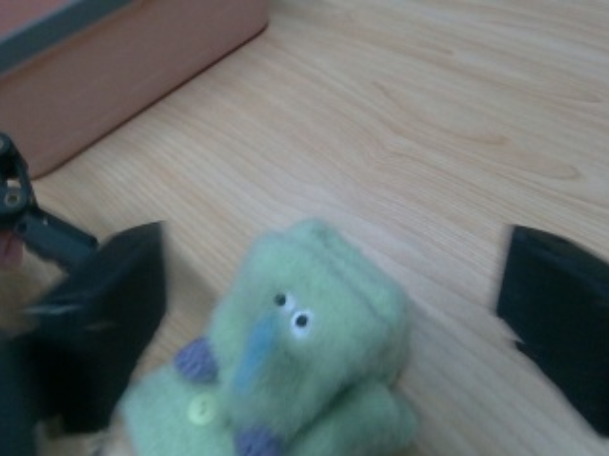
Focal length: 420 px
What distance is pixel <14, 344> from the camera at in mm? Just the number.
56
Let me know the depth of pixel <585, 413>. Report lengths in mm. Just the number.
70
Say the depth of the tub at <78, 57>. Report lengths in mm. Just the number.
251
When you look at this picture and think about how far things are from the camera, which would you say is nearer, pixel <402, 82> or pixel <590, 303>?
pixel <590, 303>
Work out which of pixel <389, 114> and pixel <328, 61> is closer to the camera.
pixel <389, 114>
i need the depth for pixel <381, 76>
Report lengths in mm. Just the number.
295
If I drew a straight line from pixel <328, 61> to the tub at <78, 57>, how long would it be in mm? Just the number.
172
